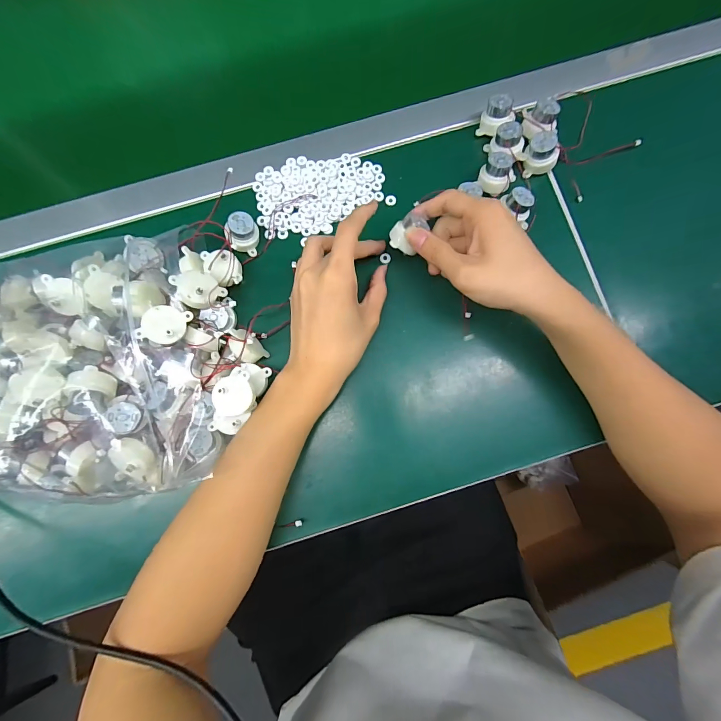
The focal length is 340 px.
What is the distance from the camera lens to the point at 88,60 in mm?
608

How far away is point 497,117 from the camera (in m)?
0.336

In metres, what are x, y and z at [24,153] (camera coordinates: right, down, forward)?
(-0.661, -0.407, 0.664)

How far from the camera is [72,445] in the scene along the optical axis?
265mm

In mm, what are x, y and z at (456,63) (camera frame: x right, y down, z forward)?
(213, -664, 753)

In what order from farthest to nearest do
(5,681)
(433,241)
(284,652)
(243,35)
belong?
1. (5,681)
2. (243,35)
3. (284,652)
4. (433,241)

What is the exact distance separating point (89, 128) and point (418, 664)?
102.8 centimetres

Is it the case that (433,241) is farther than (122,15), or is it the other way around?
(122,15)

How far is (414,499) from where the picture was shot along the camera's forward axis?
323 millimetres

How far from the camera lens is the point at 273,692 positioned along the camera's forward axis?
42.2cm

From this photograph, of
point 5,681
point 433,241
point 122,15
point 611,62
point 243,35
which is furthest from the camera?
point 5,681

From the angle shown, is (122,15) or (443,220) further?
(122,15)

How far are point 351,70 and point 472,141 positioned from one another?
2.120 feet

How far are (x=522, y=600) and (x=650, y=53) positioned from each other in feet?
2.158

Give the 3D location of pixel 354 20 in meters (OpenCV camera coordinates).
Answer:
(-0.013, -0.733, 0.728)

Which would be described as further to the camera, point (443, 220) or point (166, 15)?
point (166, 15)

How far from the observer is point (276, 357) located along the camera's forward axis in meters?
0.326

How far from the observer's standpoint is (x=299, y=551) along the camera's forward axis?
1.579ft

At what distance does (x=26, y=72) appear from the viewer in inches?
23.16

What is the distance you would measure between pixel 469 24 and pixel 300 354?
2.794 feet

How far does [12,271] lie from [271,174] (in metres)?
0.255

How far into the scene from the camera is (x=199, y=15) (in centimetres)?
65.2

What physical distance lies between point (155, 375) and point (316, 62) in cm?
86.8
